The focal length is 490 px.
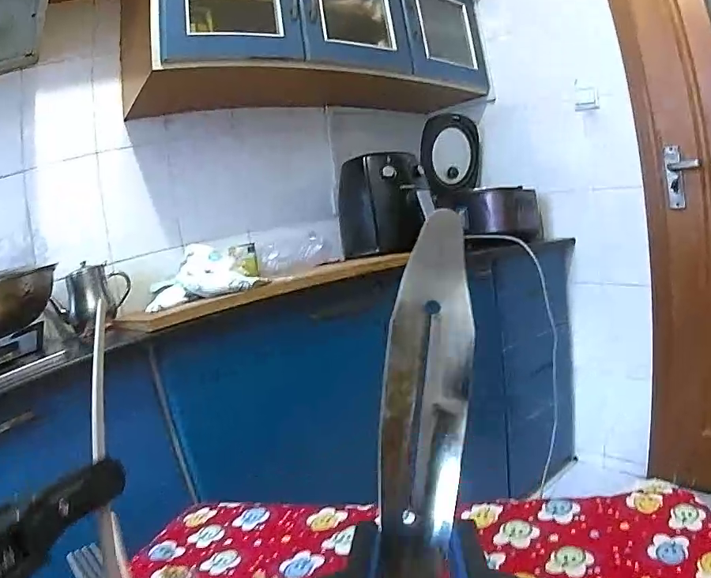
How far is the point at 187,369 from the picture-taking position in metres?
0.731

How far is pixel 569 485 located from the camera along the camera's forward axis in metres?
1.384

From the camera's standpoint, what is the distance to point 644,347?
1.274 m

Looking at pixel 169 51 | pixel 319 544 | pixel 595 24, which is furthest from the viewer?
pixel 595 24

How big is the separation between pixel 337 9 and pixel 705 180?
106.4 centimetres

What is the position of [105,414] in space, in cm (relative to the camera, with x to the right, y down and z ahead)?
(-38.3, 16.6, 64.8)

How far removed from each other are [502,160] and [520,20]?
0.519 m

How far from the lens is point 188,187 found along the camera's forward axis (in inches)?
49.10

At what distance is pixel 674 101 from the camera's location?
1.061 m

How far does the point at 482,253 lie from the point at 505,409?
1.427ft

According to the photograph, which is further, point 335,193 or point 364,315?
point 335,193

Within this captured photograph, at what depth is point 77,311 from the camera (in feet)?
3.237

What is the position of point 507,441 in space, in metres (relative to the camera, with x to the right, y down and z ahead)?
(0.424, 0.416, 1.253)

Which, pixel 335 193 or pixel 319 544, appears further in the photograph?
pixel 335 193

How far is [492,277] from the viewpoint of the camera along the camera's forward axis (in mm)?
1202

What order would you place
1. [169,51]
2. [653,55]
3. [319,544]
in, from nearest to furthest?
1. [319,544]
2. [169,51]
3. [653,55]

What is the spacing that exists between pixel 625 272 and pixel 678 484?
68.9 centimetres

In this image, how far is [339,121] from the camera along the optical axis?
1.532 metres

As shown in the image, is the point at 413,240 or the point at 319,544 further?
the point at 413,240

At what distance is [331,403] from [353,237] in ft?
1.821

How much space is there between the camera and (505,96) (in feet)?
4.978

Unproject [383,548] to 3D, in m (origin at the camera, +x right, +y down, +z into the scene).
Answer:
(0.006, 0.060, 0.101)

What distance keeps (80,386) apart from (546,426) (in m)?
1.296
